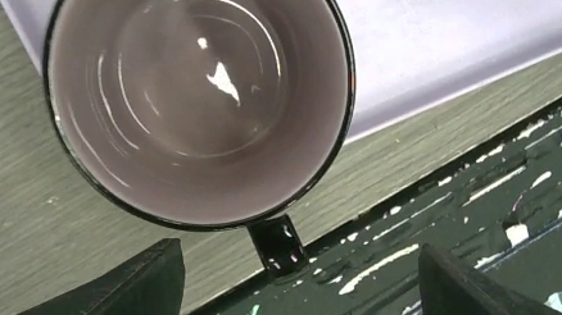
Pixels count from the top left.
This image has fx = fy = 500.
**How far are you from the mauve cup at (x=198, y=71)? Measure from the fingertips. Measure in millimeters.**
106 millimeters

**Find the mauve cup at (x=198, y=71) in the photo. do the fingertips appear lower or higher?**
lower

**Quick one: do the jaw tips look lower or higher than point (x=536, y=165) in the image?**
lower

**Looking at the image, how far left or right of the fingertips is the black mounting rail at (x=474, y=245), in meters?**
right: 0.096 meters

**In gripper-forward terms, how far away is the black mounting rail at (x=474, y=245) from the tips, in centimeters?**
7.6 centimeters

